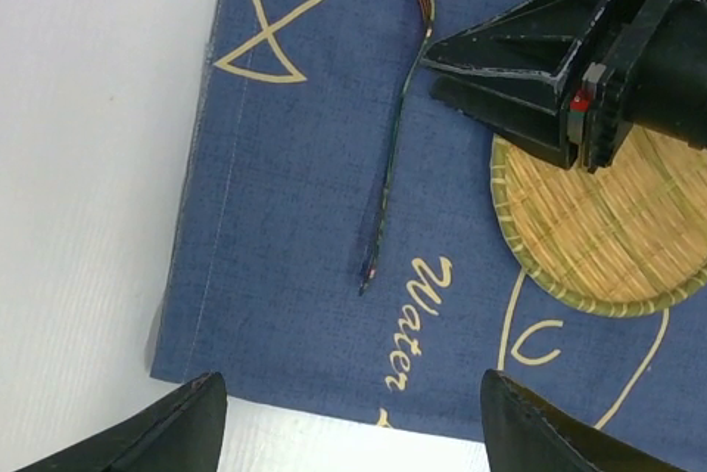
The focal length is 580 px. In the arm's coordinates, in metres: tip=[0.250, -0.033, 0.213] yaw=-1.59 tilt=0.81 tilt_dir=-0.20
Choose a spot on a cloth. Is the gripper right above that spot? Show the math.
Cloth: at (701, 382)
Where the gripper would land: (292, 317)
Offset right in the picture ≈ 0.281 m
Offset up in the picture ≈ -0.051 m
Picture right, in the arm's axes = (cos(yaw), sin(yaw)) = (cos(-1.59), sin(-1.59)) = (-0.019, -1.000)
Picture up, in the arm's axes = (-sin(yaw), cos(yaw)) = (1.000, -0.019)
Move = offset right * picture right + offset up * picture up = 0.281 * (-0.019, -1.000) + (-0.051) * (1.000, -0.019) = (-0.056, -0.280) m
New position = tip + move = (0.250, -0.033) + (-0.056, -0.280) = (0.194, -0.313) m
Length of the move = sqrt((-0.056)^2 + (-0.280)^2) = 0.286 m
Lined up (within 0.02 m)? 0.286 >= 0.02, so no
